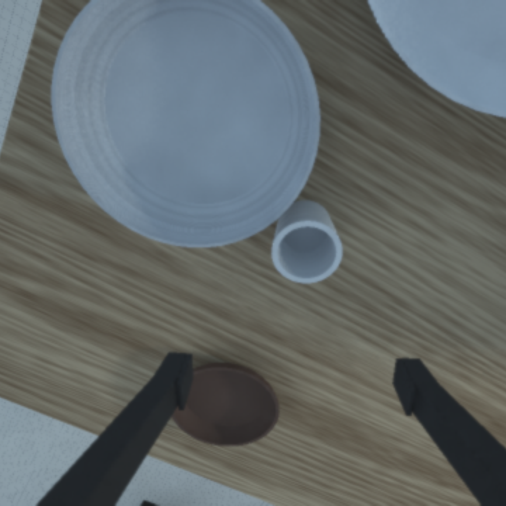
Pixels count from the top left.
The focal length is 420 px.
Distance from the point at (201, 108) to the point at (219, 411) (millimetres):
229
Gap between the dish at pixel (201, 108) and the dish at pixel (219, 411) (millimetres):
104
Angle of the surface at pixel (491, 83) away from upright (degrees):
54
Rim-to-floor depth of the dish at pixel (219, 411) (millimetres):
12
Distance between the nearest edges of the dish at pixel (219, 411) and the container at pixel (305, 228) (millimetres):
96
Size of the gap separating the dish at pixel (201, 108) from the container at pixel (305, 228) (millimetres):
5
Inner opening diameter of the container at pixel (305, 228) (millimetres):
31
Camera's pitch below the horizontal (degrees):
62
